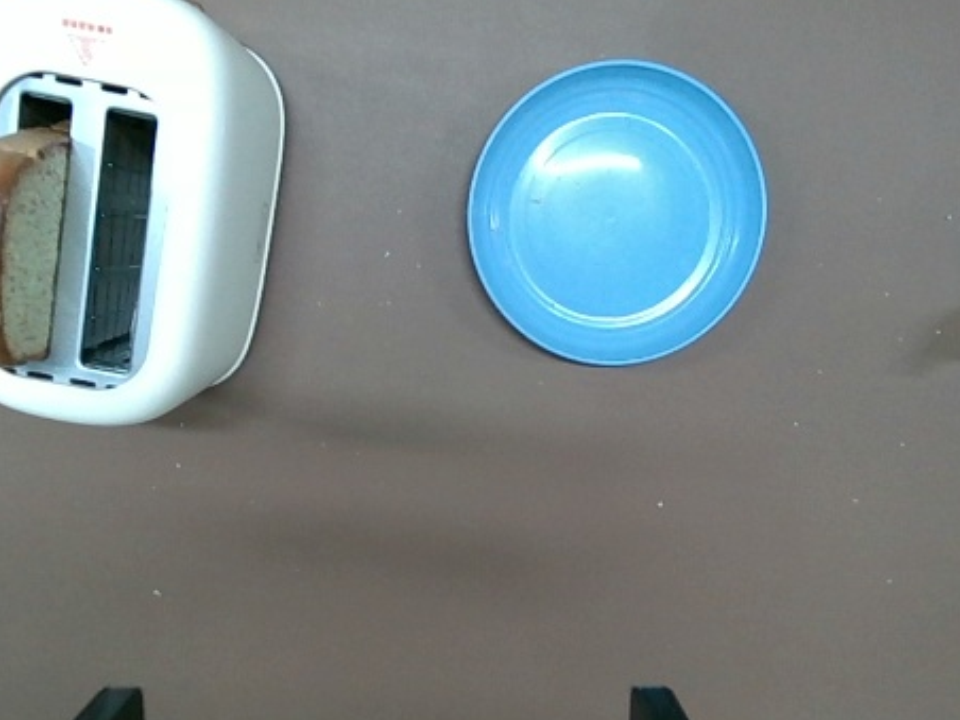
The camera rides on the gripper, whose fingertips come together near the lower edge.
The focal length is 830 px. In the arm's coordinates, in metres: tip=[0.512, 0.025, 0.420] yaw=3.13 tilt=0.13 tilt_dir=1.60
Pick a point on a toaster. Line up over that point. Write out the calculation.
Toaster: pixel (168, 109)
Spot straight below the gripper: (423, 348)
Gap right in the image ≈ -0.116 m
Gap up in the image ≈ 0.146 m
Image right, in the arm's axes = (cos(yaw), sin(yaw)) = (cos(3.13), sin(3.13)) = (-1.000, 0.012)
Image up, in the arm's axes = (-sin(yaw), cos(yaw)) = (-0.012, -1.000)
Move = gap right × image right + gap up × image up = -0.116 × (-1.000, 0.012) + 0.146 × (-0.012, -1.000) = (0.114, -0.147) m
Goal = tip + move = (0.512, 0.025) + (0.114, -0.147) = (0.626, -0.122) m
Length of the move = √(0.114² + (-0.147)²) = 0.186 m
Lined up to begin with (within 0.02 m)? 0.186 ≥ 0.02, so no
